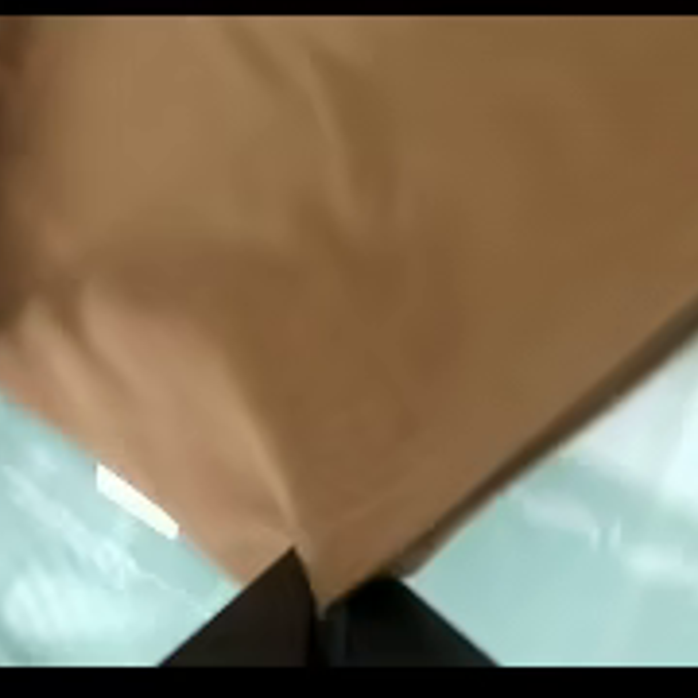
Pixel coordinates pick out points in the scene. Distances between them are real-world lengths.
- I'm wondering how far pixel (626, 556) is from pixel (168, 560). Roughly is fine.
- 217 millimeters
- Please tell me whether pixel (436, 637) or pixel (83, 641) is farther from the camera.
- Pixel (83, 641)
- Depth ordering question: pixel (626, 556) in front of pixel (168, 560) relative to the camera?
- Yep
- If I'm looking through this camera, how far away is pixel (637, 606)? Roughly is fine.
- 272 millimeters
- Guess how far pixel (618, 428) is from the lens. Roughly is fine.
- 263 millimeters
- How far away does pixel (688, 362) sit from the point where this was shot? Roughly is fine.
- 248 millimeters
